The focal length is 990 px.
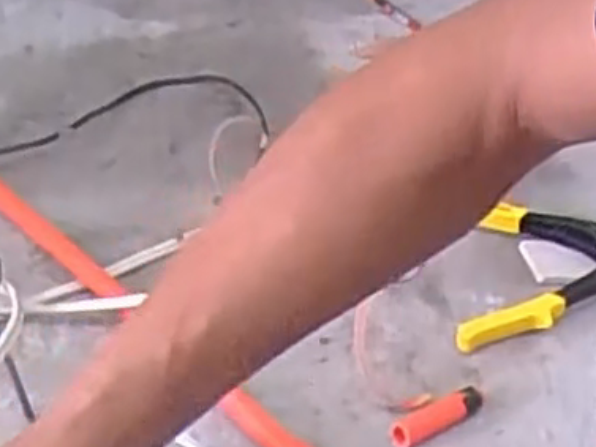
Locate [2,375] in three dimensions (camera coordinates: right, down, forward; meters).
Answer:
(-0.235, 0.120, 0.775)

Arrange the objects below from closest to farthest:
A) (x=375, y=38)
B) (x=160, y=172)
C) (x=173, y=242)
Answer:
1. (x=173, y=242)
2. (x=160, y=172)
3. (x=375, y=38)

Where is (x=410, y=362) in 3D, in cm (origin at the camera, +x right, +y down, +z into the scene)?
(9.6, 12.0, 85.6)

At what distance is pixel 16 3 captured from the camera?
58.78 inches

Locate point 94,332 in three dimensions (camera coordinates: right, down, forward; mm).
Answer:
(-178, 95, 856)

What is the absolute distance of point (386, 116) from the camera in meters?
0.371

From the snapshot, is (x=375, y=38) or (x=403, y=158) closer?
(x=403, y=158)

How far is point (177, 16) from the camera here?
149.1 cm

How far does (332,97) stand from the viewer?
389 millimetres

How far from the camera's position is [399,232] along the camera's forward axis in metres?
0.394

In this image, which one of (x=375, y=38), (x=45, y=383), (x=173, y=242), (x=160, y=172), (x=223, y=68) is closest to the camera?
(x=45, y=383)

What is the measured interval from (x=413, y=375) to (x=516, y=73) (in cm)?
51.0

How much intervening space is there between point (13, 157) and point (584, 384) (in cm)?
61.7

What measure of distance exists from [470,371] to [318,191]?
51.1 centimetres

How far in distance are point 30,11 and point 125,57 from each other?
9.62 inches

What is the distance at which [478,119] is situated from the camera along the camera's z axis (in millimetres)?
372

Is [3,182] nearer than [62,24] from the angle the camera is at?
Yes

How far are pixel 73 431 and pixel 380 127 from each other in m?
0.157

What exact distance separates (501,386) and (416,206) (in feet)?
1.550

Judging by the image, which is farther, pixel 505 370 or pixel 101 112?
pixel 101 112

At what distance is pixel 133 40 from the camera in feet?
4.564

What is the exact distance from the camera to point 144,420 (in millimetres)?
363

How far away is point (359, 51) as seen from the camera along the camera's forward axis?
4.633 feet
